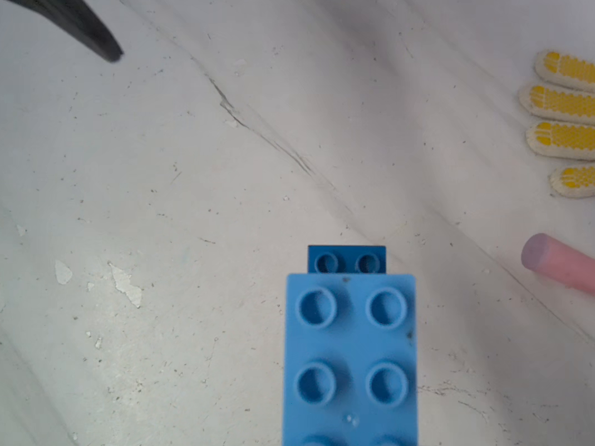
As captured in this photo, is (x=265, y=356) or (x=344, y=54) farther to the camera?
(x=344, y=54)

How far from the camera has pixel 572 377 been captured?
24.4 centimetres

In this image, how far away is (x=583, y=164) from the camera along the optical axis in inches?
11.33

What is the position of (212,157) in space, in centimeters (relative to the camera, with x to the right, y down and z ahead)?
(-6.5, -4.8, 31.9)

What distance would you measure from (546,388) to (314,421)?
9.76 inches

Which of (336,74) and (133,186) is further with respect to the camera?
(336,74)

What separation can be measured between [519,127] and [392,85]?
0.373 ft

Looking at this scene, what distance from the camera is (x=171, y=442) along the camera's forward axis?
254mm

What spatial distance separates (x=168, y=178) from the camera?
1.035 ft

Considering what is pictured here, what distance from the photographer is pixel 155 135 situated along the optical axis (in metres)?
0.328

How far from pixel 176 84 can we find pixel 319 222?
0.164m

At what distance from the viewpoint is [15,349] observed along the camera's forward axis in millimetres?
282

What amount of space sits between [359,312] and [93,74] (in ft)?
1.126

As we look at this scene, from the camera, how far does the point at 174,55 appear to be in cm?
35.1

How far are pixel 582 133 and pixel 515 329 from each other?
0.550 ft

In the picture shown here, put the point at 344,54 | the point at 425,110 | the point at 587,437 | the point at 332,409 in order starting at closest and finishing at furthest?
the point at 332,409, the point at 587,437, the point at 425,110, the point at 344,54

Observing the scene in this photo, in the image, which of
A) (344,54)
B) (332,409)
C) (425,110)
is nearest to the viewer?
(332,409)

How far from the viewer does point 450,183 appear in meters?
0.298

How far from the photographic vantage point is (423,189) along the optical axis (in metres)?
0.298

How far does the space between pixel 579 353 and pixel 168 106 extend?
0.371m

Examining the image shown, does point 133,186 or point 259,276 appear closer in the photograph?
point 259,276

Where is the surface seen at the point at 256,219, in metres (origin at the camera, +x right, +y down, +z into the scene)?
(-0.030, -0.001, 0.300)

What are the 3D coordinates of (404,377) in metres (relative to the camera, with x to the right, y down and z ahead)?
(0.025, 0.033, 0.082)
